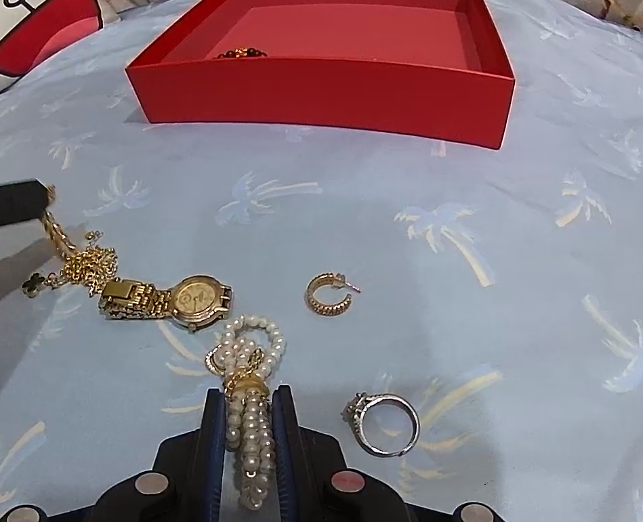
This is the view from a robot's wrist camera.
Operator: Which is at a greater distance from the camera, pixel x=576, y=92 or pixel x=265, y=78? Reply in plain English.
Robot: Comparing how far pixel x=576, y=92 and pixel x=265, y=78 are from the camera, the farther is pixel x=576, y=92.
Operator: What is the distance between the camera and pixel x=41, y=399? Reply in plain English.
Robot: The distance between the camera and pixel x=41, y=399 comes out to 130 mm.
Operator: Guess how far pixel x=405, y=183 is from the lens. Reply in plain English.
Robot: Along the camera's viewing axis, pixel x=405, y=183 is 211 mm out.
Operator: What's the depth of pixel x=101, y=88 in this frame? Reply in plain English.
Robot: Along the camera's viewing axis, pixel x=101, y=88 is 347 mm out.
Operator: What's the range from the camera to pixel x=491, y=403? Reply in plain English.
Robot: Relative to the camera, pixel x=491, y=403 sits at a depth of 129 mm.
